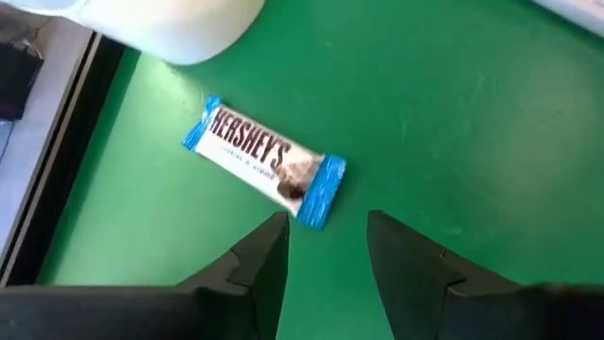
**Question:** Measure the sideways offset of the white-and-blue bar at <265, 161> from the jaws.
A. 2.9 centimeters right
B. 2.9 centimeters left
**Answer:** B.

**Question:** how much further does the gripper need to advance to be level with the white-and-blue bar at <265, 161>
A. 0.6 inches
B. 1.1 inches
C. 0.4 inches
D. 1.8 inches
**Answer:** D.

